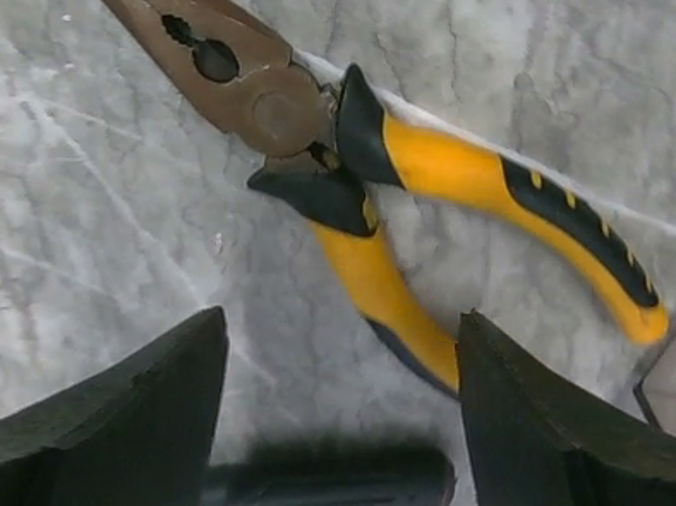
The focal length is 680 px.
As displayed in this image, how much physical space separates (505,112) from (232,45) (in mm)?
59

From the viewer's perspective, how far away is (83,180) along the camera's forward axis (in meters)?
0.154

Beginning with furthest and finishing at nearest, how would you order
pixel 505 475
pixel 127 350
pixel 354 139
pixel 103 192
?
pixel 127 350 → pixel 103 192 → pixel 354 139 → pixel 505 475

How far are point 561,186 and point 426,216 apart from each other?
0.105ft

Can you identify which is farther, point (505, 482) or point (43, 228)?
point (43, 228)

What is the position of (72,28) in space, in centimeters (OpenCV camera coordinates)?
(-5.4, -4.6, 13.7)

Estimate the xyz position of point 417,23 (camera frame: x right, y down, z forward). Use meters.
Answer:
(0.016, -0.047, 0.136)

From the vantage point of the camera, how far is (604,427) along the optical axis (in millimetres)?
81

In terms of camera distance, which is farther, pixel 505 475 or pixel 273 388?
pixel 273 388

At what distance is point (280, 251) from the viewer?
162 mm

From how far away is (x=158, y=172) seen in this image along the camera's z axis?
0.153 m

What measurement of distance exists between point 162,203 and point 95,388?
0.216 feet

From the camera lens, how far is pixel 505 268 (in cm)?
16.5

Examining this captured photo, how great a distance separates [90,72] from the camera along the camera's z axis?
0.465 feet

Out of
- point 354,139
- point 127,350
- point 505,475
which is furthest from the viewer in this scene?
point 127,350

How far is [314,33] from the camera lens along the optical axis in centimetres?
13.7

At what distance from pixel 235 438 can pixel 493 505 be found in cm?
10.4

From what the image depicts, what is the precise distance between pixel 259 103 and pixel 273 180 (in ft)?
0.054

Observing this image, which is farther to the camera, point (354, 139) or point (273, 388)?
point (273, 388)

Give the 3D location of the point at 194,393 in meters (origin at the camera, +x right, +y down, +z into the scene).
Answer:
(-0.026, 0.026, 0.124)

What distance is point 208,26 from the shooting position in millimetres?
128

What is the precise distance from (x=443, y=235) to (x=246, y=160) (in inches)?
1.94

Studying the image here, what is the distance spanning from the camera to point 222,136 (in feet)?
0.487
